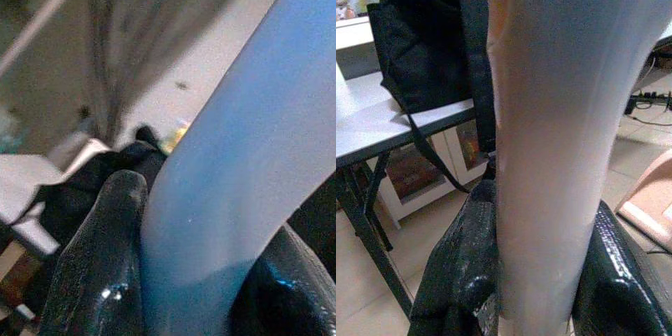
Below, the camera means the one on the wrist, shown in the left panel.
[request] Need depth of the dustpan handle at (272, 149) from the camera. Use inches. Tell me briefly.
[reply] Along the camera's viewing axis, the dustpan handle at (272, 149) is 2.2 inches out.
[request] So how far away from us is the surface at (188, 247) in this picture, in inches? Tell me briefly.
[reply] Along the camera's viewing axis, the surface at (188, 247) is 2.4 inches out.
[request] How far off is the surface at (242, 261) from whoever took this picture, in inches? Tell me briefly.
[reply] The camera sees the surface at (242, 261) at a depth of 2.4 inches.
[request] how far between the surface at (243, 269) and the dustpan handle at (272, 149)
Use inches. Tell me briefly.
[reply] The estimated distance from the dustpan handle at (272, 149) to the surface at (243, 269) is 0.9 inches.
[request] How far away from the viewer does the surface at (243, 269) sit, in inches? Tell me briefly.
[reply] The surface at (243, 269) appears at a camera distance of 2.5 inches.
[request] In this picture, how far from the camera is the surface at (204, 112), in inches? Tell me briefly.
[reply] The distance between the lens and the surface at (204, 112) is 2.4 inches.
